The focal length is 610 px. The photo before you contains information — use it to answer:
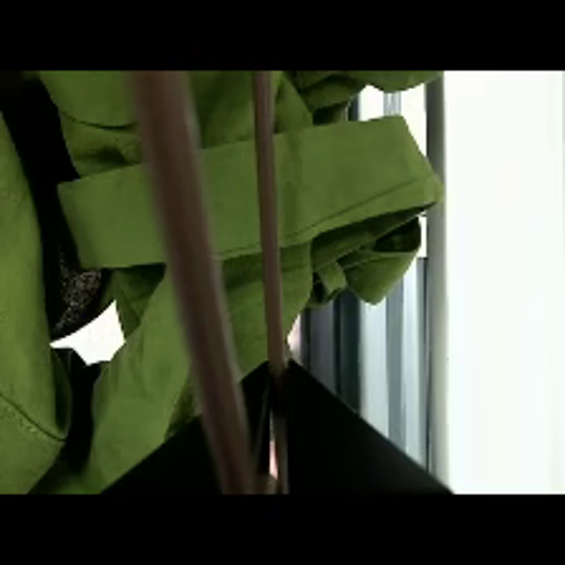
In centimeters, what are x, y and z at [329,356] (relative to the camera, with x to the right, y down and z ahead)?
(3.2, 3.2, 29.7)

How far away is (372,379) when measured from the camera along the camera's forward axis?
0.302 meters

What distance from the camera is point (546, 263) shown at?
0.324 m

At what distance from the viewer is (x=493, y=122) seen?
0.315 meters

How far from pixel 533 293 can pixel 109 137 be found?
0.240 meters

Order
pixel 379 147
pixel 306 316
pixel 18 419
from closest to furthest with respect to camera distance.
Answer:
pixel 18 419 → pixel 379 147 → pixel 306 316

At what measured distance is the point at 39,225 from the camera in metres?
0.190

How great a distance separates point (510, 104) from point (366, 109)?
0.085 m

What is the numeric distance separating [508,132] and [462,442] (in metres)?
0.164

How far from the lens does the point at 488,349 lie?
31.6 cm

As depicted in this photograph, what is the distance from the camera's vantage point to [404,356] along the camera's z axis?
0.306 meters

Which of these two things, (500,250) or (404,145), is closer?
(404,145)

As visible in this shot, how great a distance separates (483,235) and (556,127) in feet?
0.242

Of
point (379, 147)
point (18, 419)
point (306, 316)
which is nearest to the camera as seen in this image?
point (18, 419)

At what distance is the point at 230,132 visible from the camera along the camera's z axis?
0.173 metres

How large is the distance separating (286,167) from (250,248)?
2.4 cm

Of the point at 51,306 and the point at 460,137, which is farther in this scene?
the point at 460,137

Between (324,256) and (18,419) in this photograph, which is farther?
(324,256)

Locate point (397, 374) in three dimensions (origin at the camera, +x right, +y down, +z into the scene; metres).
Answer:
(0.067, 0.041, 0.305)

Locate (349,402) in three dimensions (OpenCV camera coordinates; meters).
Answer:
(0.042, 0.054, 0.299)

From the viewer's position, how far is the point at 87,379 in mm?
226

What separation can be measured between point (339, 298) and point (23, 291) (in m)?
0.156

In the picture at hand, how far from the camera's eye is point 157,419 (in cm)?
19.5
